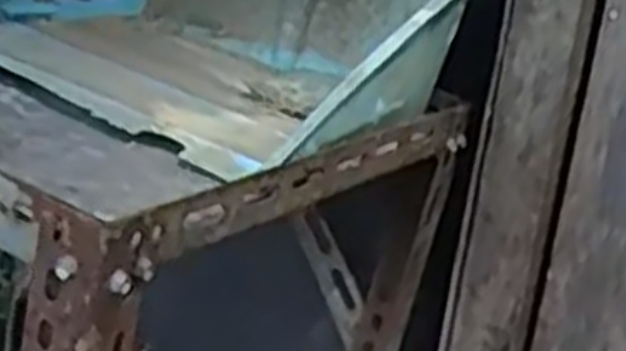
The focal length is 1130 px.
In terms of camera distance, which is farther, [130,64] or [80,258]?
[130,64]

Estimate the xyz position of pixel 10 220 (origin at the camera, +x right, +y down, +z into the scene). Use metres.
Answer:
(-0.136, 0.020, 0.502)

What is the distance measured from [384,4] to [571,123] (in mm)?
160

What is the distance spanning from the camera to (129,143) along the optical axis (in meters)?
0.649

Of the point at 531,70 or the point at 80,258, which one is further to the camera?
the point at 531,70

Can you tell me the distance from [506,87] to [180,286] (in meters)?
0.401

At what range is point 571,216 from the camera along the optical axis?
2.647 ft

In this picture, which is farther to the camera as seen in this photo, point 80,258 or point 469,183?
point 469,183

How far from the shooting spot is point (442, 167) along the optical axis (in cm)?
81.5

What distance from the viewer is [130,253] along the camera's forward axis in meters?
0.496

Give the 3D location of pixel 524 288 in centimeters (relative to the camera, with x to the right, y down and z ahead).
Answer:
(15.0, 8.1, 81.6)

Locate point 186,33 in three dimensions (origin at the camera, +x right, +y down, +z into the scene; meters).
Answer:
(-0.104, -0.116, 0.915)

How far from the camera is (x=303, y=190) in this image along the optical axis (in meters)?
0.630

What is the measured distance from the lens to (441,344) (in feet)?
2.784

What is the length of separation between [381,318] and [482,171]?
0.160 metres

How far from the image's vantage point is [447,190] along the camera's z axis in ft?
2.697

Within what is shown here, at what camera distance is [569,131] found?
791 millimetres

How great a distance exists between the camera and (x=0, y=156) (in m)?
0.595

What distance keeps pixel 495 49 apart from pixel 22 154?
340mm

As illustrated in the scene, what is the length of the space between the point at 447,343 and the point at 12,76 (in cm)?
37.1

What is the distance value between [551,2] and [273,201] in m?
0.265
